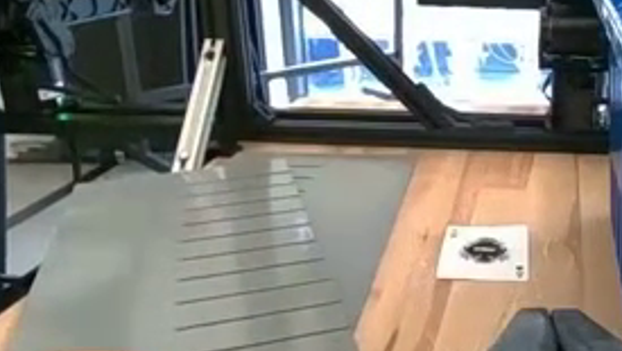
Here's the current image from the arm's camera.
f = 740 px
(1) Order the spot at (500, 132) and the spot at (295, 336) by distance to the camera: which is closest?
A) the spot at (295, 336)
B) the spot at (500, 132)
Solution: A
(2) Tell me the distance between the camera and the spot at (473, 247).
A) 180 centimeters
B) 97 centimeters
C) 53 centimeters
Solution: C
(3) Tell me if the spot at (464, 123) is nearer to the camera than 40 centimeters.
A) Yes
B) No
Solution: B
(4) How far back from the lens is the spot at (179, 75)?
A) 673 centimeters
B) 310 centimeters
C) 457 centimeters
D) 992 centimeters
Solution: B
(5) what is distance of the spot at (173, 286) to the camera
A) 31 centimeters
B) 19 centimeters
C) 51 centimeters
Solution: C
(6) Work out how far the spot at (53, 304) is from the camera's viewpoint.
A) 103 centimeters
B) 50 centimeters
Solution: B
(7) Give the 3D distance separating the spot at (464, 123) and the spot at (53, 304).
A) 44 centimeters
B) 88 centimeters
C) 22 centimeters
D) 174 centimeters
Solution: A
